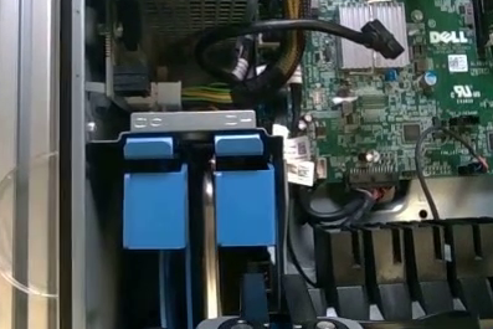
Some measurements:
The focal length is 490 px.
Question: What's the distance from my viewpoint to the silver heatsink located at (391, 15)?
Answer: Estimated at 12.7 in.

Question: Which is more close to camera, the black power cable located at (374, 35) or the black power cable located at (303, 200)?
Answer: Looks like the black power cable located at (374, 35).

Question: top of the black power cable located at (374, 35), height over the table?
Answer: Its top is 3.7 in up.

